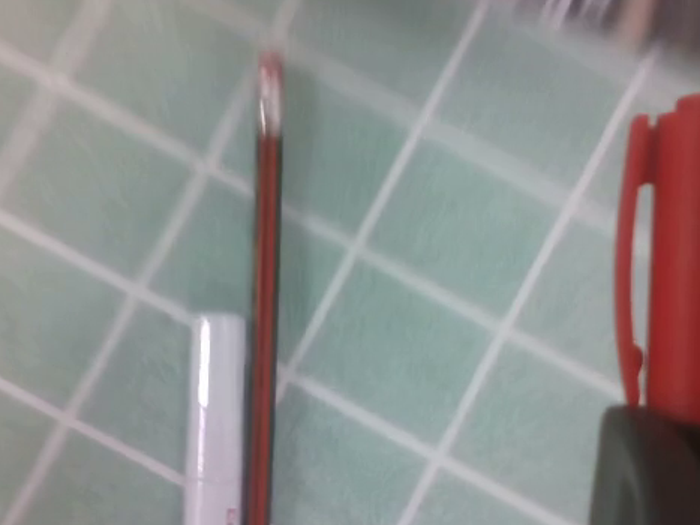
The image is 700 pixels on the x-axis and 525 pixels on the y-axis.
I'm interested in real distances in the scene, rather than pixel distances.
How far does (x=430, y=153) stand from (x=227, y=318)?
0.262 ft

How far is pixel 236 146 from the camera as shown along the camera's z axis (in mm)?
278

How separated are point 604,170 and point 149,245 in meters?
0.14

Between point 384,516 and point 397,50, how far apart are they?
142 mm

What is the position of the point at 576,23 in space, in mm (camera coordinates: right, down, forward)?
(67, -71, 275)

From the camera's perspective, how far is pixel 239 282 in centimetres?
27.3

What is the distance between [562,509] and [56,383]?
15.5 centimetres

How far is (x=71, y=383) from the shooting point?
0.880ft

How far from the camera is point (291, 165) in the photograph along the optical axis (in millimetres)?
278

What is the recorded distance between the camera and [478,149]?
0.28m

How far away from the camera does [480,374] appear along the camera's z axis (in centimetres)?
27.2

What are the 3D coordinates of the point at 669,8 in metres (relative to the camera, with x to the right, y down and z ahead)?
(0.094, -0.075, 0.273)

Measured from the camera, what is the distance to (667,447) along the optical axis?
9.5cm

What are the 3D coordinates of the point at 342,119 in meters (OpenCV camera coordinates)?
(-0.002, -0.044, 0.280)

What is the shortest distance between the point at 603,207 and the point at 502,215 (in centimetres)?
3.1

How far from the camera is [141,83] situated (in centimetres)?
27.9

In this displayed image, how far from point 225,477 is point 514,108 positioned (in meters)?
0.14

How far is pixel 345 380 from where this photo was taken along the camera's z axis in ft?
0.89
